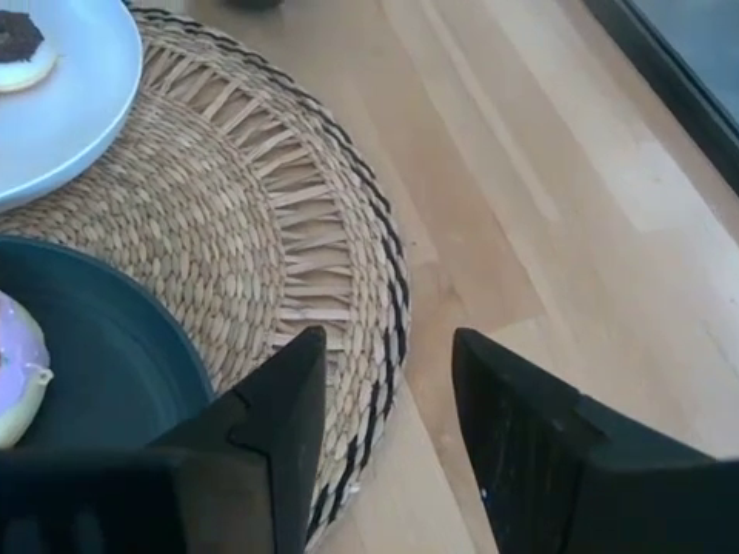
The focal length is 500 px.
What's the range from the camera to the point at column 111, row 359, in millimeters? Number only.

207

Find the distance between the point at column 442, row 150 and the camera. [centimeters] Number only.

32.5

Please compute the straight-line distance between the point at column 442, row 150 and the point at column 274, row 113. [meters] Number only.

0.108

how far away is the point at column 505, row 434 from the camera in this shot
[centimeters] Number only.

8.1

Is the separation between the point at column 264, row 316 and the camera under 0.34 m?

yes

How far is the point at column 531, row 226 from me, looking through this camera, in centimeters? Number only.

31.1

